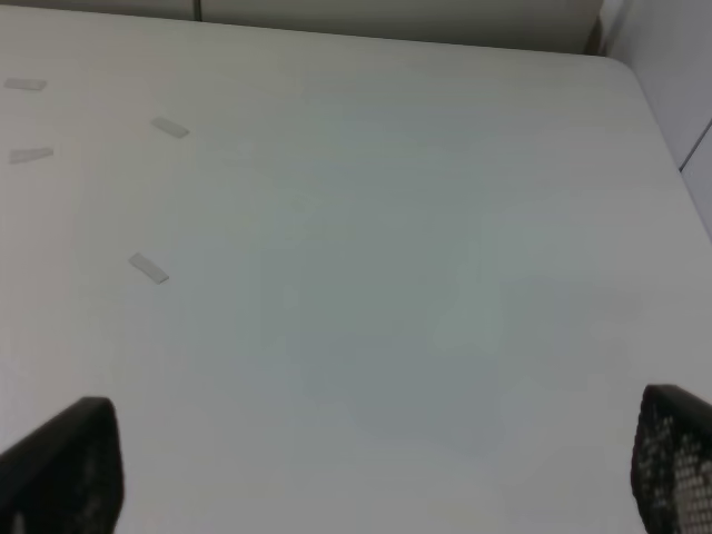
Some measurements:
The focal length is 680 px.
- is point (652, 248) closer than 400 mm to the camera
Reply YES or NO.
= NO
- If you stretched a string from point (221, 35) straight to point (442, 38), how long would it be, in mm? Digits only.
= 232
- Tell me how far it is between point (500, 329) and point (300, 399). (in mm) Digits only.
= 143
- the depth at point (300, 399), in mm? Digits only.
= 399
